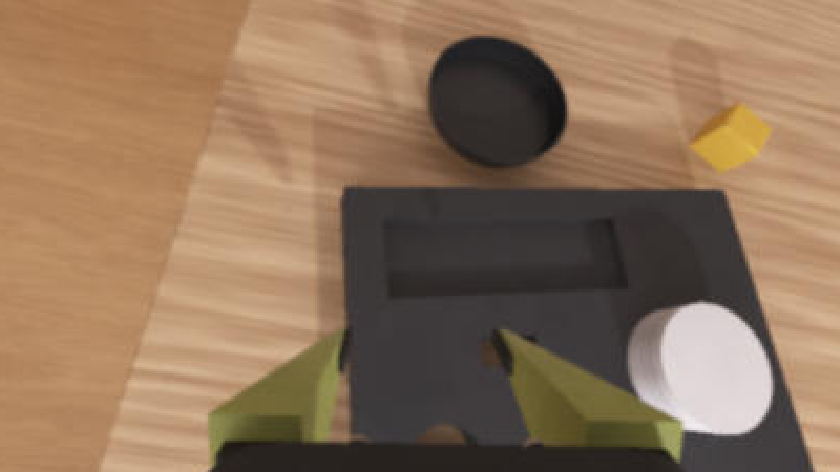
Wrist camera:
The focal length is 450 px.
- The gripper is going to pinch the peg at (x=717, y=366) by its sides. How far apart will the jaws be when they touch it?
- 0.053 m
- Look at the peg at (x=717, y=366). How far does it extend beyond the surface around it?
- 0.021 m
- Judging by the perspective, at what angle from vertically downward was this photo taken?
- 23 degrees
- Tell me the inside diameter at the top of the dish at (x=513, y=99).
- 0.077 m
